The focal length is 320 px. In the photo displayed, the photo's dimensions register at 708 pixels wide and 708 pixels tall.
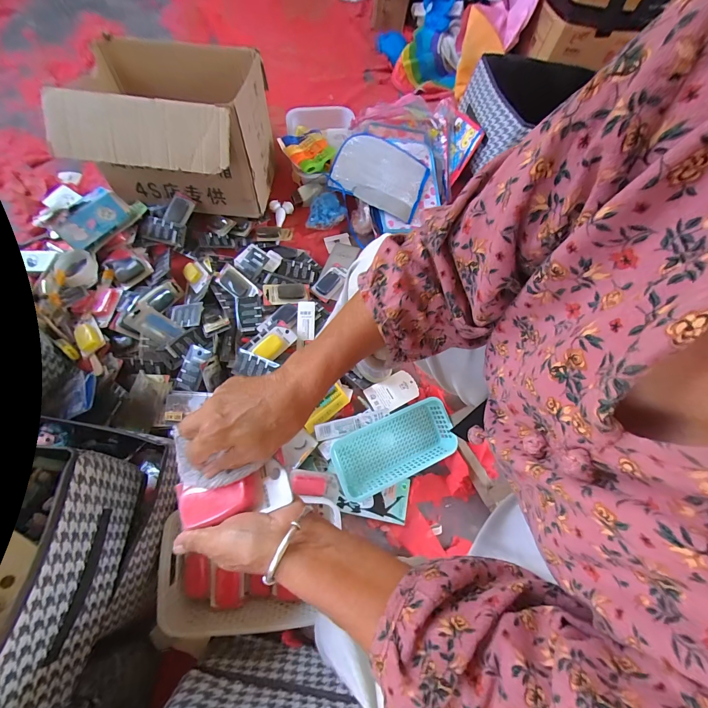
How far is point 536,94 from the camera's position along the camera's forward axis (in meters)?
0.975

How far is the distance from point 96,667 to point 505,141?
1.332 m

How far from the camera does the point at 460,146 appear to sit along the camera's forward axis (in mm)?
951

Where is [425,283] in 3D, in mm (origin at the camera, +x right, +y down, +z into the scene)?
(62, -61, 277)

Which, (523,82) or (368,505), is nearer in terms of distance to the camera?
(368,505)

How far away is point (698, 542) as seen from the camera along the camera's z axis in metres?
0.124

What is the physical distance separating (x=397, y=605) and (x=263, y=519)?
0.118m

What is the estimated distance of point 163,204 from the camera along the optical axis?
2.752ft

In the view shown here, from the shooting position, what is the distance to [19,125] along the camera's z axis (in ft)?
3.330

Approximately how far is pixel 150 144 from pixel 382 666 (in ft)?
2.865

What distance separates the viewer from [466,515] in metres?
0.693

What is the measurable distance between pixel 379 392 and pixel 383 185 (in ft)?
1.910

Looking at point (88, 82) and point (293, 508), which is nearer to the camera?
point (293, 508)

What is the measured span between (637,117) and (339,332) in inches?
8.24

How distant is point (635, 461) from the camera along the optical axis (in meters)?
0.154

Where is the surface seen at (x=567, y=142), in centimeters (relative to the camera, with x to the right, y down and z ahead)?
(11.4, -11.3, 17.0)

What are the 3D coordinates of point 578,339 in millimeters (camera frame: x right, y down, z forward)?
(126, -8, 179)

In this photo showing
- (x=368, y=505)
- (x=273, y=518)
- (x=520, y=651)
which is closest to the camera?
(x=520, y=651)

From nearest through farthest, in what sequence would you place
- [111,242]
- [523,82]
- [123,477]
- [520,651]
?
[520,651], [123,477], [111,242], [523,82]

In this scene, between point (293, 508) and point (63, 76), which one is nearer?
point (293, 508)

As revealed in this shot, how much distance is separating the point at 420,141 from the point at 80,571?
3.908 ft

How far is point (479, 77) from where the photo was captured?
0.880 meters

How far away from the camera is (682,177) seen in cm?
13.3
